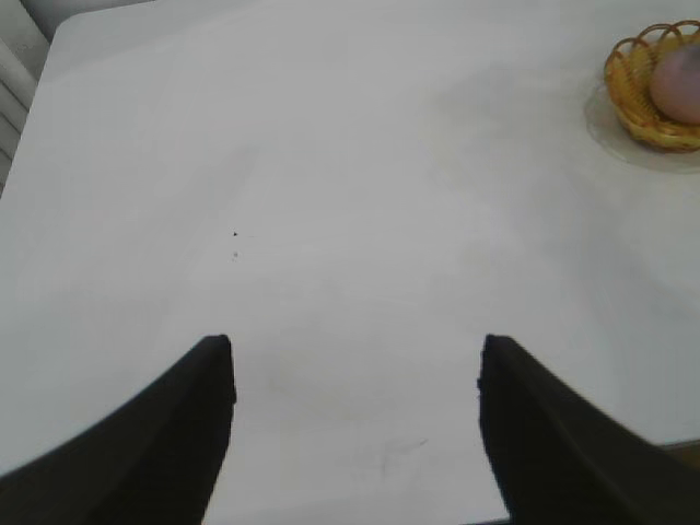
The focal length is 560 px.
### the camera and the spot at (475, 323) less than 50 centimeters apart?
yes

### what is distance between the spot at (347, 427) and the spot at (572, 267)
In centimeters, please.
19.0 centimeters

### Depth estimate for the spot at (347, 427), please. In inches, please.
13.6 inches

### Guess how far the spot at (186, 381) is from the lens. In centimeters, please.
9.7 centimeters

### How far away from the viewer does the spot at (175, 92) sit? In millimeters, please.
540 millimeters

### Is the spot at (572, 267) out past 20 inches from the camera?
no

